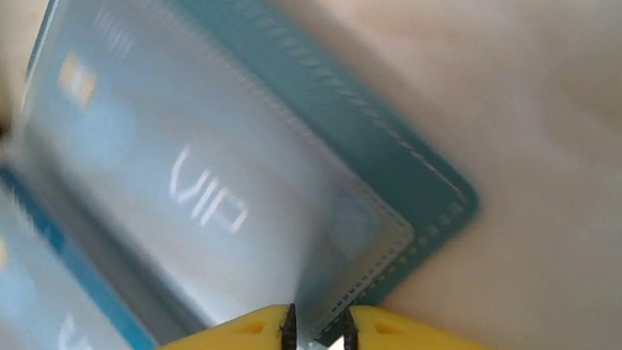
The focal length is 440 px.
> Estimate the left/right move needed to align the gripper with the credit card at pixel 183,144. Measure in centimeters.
3.0cm to the left
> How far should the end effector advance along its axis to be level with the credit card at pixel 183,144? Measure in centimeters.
2.1cm
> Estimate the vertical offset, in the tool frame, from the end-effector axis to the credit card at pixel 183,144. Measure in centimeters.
3.3cm up
